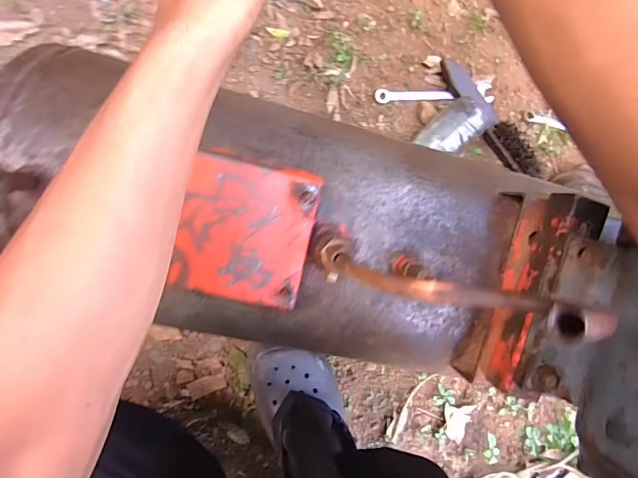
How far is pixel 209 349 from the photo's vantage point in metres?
0.639

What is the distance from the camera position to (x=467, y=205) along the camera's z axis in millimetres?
374

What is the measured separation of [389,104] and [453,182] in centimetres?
29.5

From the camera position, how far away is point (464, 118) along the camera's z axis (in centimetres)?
59.0

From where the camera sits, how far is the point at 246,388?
2.124 feet

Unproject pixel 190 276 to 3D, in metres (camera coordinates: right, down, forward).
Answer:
(-0.094, 0.028, 0.317)

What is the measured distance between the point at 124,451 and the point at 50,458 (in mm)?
290

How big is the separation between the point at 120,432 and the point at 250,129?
1.076 ft

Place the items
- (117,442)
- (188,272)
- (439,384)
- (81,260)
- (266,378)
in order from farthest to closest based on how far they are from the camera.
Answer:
(439,384) > (266,378) > (117,442) > (188,272) > (81,260)

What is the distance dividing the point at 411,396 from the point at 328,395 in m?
0.152

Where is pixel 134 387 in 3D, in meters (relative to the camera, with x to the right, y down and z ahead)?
(-0.266, 0.215, 0.627)

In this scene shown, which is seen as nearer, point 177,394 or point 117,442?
point 117,442

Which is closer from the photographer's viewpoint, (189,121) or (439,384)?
(189,121)

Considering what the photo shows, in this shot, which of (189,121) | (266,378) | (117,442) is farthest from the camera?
(266,378)

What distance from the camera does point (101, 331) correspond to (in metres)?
0.195

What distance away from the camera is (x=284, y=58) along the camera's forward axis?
0.610m

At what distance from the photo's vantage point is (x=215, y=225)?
0.318m

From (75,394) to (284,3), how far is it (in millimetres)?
582

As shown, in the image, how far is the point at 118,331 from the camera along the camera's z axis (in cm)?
20.2

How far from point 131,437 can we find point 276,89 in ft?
1.547

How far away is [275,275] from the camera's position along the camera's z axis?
32.8 centimetres

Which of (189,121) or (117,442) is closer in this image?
(189,121)

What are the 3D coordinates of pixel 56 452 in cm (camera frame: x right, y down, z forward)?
(-11.1, 9.0, 18.5)
